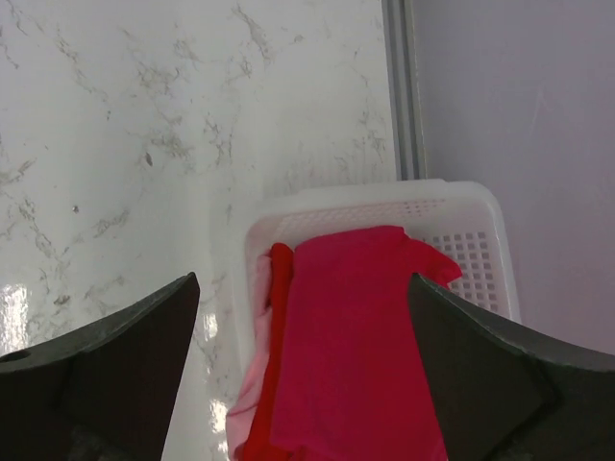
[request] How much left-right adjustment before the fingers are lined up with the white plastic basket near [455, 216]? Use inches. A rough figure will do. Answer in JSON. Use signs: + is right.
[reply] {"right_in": 6}
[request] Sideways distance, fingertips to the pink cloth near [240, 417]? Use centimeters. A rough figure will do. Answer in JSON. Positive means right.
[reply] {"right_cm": -4}
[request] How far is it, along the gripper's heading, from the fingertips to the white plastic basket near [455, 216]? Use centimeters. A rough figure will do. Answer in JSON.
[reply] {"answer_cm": 18}
